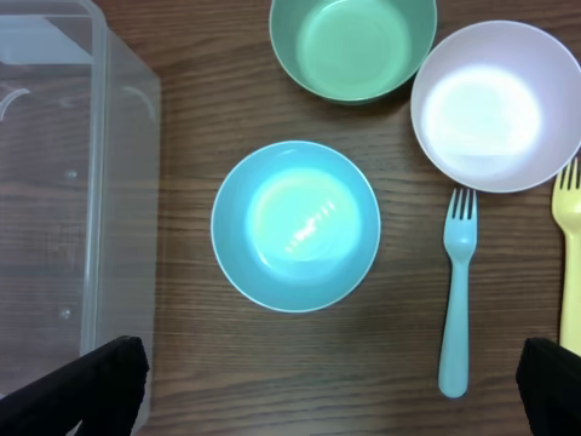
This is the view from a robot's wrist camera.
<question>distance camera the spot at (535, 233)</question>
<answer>28.7 centimetres.</answer>
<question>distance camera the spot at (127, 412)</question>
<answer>9.2 centimetres.</answer>
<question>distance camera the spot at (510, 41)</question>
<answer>26.4 centimetres.</answer>
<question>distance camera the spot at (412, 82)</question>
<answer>30.9 centimetres.</answer>
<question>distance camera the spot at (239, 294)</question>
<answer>32.7 centimetres.</answer>
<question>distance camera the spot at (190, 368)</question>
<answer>33.1 centimetres.</answer>
